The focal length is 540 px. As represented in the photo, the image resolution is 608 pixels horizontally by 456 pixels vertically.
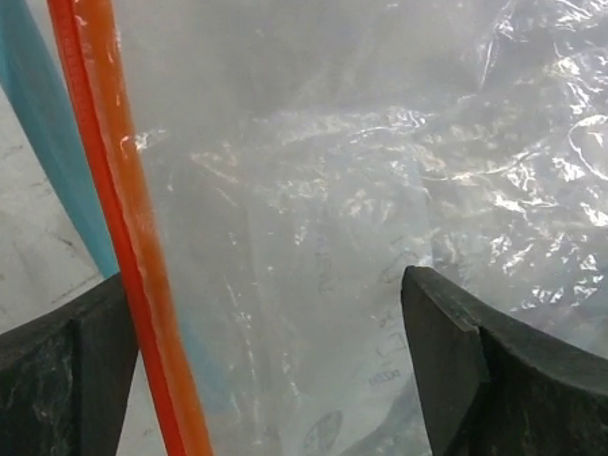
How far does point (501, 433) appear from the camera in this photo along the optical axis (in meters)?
0.083

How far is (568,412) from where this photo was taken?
6.3 cm

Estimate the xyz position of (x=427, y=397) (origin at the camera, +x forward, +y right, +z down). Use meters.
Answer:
(0.127, 0.029, 0.040)

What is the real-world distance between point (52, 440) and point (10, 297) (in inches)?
8.00

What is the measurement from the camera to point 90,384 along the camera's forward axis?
0.107 metres

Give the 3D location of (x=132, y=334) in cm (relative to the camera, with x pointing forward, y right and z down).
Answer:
(13.6, -4.4, 2.7)

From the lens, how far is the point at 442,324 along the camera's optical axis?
113 mm

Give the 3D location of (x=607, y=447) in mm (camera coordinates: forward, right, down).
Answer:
(56, 32, 23)

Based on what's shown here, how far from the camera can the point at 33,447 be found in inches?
3.33

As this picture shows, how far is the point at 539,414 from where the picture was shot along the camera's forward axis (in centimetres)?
7.1

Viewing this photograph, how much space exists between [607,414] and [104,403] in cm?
9.8

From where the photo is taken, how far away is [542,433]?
70 millimetres

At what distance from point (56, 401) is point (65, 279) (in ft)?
0.673

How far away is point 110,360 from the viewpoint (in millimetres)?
119

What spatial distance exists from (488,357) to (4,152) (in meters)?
0.279

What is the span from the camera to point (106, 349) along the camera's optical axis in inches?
4.59

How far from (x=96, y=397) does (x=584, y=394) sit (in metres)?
0.092
